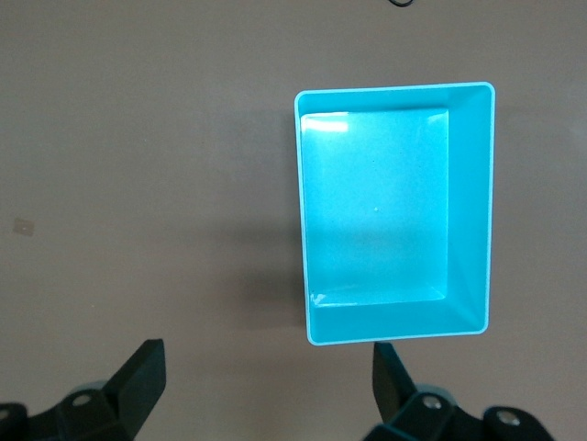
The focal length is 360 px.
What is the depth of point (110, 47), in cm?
49.8
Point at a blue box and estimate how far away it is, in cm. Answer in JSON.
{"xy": [396, 160], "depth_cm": 52.9}
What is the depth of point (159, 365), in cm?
14.5
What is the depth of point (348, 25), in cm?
50.2
